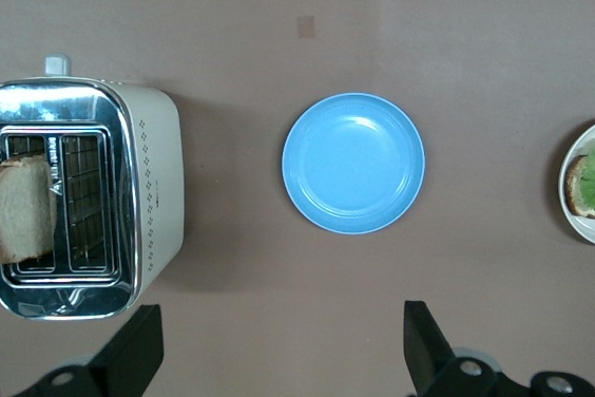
<question>To crop away whatever lies beyond the toaster at (108,136), on the side opposite the toast slice at (14,200), which edge of the image would you trim, right or left?</question>
<answer>right</answer>
<question>If the picture were flipped upside down, would the toast slice at (14,200) be above the toaster at (108,136)?</question>
<answer>yes</answer>
<question>Sweeping sideways from the photo's centre, which direction gets you to the toast slice at (14,200) before you hit the edge, left or right?</question>
<answer>left</answer>
